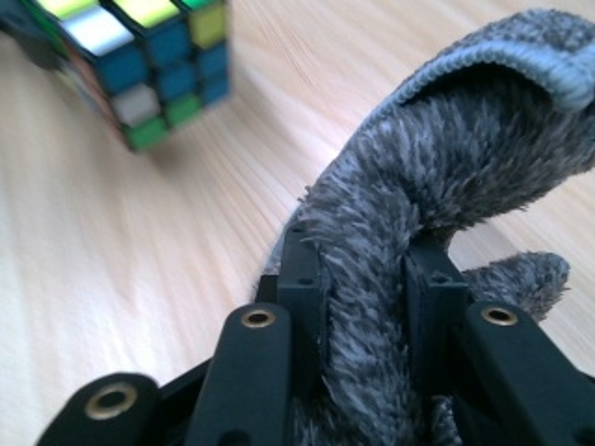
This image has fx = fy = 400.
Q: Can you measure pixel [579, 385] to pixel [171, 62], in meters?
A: 0.163
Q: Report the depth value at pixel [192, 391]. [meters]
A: 0.068
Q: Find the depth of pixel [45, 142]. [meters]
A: 0.230
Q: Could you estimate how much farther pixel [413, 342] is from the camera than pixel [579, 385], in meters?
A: 0.027
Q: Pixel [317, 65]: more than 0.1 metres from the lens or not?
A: yes
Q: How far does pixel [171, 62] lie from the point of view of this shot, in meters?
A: 0.160
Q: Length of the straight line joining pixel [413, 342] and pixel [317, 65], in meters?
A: 0.229
